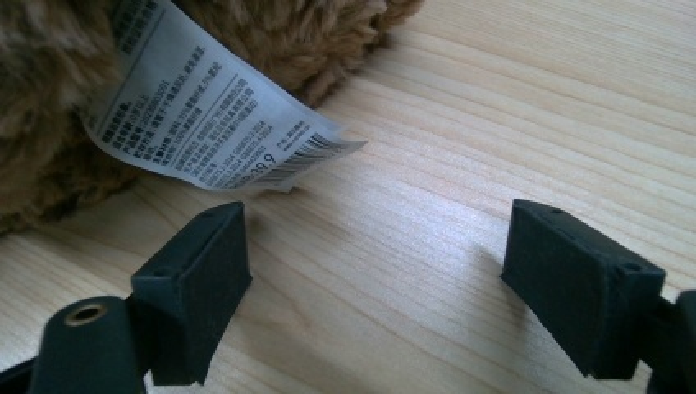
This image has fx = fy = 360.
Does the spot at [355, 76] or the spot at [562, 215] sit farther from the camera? The spot at [355, 76]
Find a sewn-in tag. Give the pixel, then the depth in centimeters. [204, 107], 7.0 cm
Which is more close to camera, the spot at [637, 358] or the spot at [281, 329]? The spot at [637, 358]
